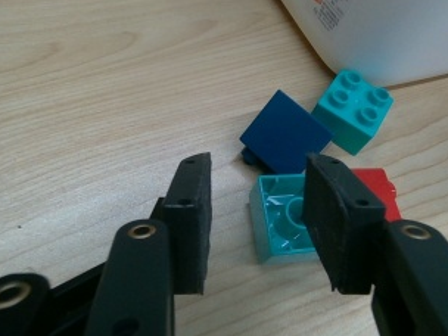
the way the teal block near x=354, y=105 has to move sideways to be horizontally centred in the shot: left.
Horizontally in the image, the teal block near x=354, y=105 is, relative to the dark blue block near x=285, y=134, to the right.
